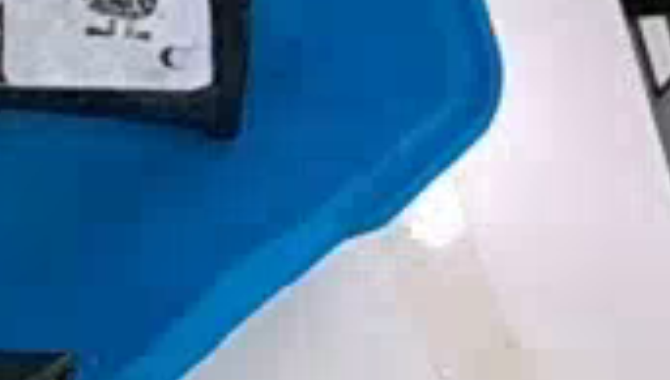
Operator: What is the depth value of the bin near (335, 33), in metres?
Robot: The camera is 0.300 m from the bin near (335, 33).
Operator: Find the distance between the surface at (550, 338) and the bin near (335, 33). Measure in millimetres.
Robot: ~216 mm
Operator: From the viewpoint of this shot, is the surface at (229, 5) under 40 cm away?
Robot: Yes
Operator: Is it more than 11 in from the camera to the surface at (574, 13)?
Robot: Yes
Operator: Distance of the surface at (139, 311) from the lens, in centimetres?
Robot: Its depth is about 23.8 cm.
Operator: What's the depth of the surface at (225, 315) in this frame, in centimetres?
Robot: The depth is 23.6 cm.
